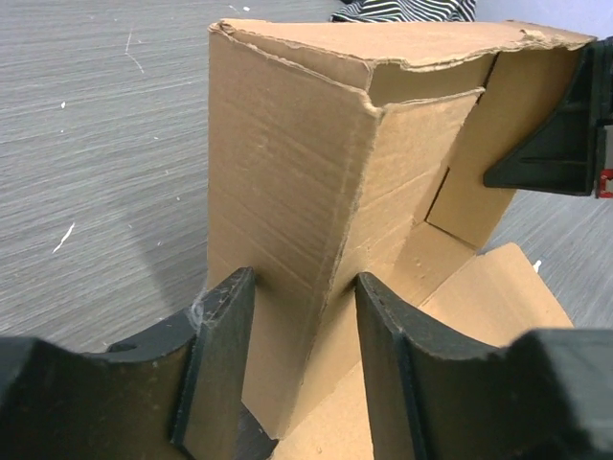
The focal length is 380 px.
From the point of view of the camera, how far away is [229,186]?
13.9 centimetres

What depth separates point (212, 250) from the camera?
0.17 meters

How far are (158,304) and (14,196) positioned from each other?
0.12 meters

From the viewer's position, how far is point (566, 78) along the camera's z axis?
249 millimetres

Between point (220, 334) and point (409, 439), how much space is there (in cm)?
4.9

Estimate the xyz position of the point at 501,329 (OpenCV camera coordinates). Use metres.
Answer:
(0.174, 0.088, 0.334)

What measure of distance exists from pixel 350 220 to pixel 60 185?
0.25 metres

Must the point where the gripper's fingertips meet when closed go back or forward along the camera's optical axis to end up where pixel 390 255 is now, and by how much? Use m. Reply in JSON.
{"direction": "forward", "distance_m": 0.028}

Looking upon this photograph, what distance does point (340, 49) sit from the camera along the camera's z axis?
0.10 m

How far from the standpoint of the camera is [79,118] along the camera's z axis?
0.993ft

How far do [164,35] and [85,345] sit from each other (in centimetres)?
31.3

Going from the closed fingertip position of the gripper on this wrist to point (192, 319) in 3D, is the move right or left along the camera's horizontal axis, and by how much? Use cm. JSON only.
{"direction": "left", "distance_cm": 2.6}

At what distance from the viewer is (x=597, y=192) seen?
258 millimetres

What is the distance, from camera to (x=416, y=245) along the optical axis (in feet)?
1.15

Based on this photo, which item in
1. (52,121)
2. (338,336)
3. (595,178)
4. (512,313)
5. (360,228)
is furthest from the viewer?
(512,313)

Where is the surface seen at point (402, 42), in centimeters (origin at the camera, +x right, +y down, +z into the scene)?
(3.2, -6.3, 12.4)

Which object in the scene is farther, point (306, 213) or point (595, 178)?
point (595, 178)

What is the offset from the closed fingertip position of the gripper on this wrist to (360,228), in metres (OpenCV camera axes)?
(0.020, -0.018, -0.027)

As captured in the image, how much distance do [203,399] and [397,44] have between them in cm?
11.5

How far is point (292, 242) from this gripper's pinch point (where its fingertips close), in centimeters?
2.5

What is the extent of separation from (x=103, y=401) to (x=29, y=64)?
1.219ft

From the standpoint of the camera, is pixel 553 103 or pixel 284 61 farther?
pixel 553 103

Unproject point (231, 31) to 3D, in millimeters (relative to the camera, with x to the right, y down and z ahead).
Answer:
(-23, -60, 111)

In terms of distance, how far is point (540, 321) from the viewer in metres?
0.36

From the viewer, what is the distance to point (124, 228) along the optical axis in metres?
0.27

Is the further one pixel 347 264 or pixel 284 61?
pixel 347 264

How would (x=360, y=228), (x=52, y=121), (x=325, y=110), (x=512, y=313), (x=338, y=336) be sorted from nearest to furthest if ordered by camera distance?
(x=325, y=110) < (x=360, y=228) < (x=338, y=336) < (x=52, y=121) < (x=512, y=313)
